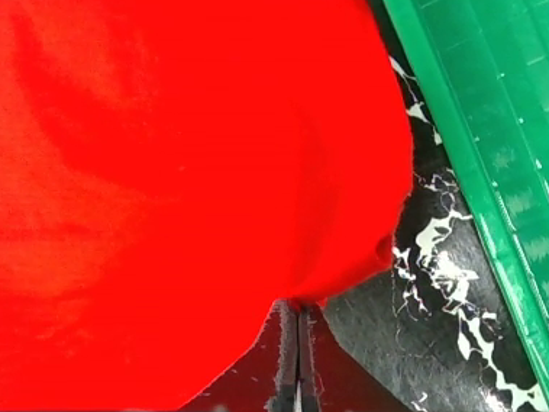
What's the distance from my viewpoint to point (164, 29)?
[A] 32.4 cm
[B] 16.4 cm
A
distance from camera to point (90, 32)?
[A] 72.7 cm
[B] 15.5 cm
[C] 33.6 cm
C
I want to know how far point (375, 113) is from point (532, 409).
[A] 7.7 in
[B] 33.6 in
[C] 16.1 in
A
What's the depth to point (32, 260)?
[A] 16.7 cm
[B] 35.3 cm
B
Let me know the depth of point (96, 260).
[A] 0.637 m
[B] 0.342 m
B
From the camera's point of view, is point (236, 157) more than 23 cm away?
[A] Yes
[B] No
A
